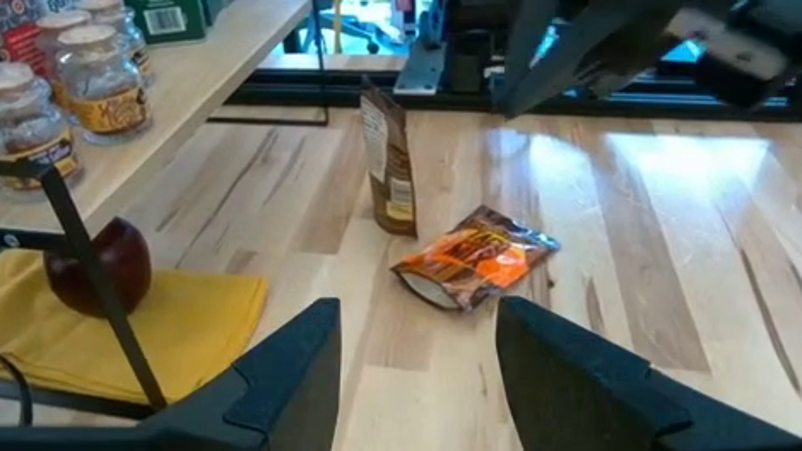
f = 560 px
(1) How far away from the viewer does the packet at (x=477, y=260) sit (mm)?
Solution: 425 millimeters.
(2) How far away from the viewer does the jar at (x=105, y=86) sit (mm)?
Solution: 305 millimeters.
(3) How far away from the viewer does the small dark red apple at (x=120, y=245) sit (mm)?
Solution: 382 millimeters.
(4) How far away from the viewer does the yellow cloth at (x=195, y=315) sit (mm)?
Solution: 406 millimeters.
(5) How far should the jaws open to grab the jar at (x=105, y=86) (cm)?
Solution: roughly 3.8 centimeters
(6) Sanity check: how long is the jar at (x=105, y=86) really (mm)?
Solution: Probably 63 millimeters.
